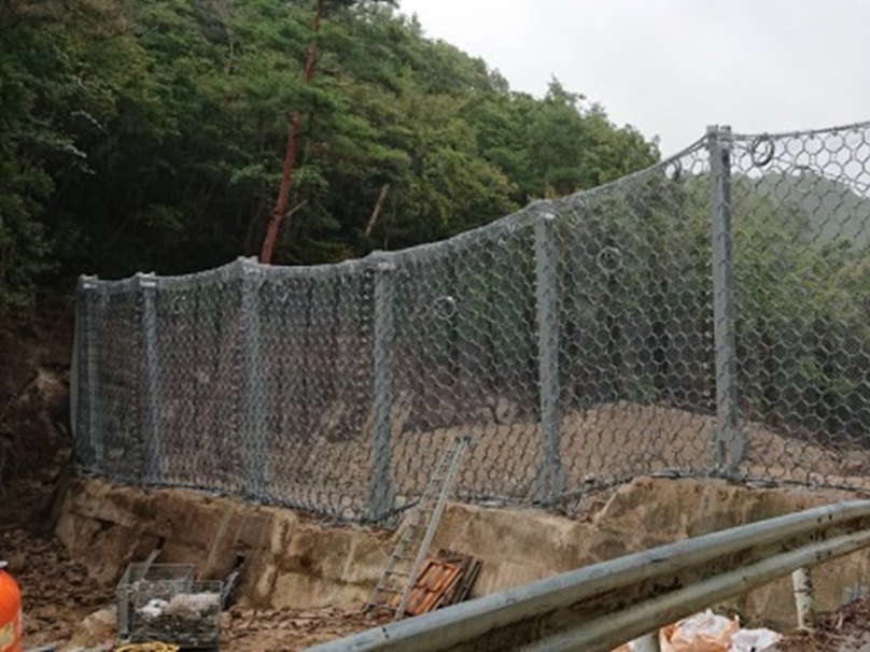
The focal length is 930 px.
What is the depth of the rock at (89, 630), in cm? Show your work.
Opposite edges: (68, 642), (116, 621)
True span: about 38.4 cm
Span in the image = sqrt((116 - 68)^2 + (642 - 621)^2) = 52 px
Distance from the camera = focal length * true span / span in the image = 930 * 38.4 / 52 = 686.8 cm
